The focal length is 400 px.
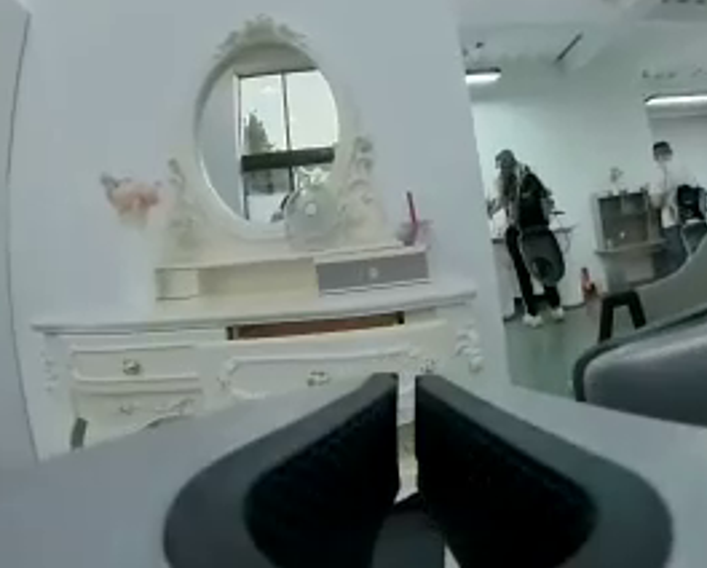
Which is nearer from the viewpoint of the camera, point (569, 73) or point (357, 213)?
point (357, 213)

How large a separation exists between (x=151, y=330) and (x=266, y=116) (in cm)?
75.2

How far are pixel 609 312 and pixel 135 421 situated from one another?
1.256 meters

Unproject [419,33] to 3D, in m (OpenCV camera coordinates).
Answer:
(0.203, -0.807, 1.127)

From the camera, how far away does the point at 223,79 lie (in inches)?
46.48

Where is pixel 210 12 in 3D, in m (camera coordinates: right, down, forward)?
(-0.516, -0.886, 1.138)

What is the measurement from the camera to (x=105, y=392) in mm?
821

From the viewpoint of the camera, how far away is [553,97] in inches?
150.96

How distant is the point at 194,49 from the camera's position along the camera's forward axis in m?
1.156

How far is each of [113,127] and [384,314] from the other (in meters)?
1.119

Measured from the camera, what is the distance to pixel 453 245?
1.187 metres

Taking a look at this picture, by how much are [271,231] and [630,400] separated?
115.2 cm

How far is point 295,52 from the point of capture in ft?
3.719

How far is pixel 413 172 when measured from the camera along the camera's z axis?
1166 millimetres

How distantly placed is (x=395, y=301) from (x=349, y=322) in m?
0.097

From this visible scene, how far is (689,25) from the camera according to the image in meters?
2.712

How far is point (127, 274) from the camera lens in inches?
37.79

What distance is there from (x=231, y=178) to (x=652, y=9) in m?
3.805

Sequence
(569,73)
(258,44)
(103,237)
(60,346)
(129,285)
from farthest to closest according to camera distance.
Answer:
(569,73)
(103,237)
(258,44)
(129,285)
(60,346)

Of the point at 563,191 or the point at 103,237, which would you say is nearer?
the point at 103,237

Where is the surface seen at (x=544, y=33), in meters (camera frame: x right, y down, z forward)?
(1.746, -2.236, 2.936)

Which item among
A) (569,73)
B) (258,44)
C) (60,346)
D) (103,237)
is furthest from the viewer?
(569,73)

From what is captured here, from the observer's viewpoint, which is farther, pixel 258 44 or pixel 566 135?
pixel 566 135
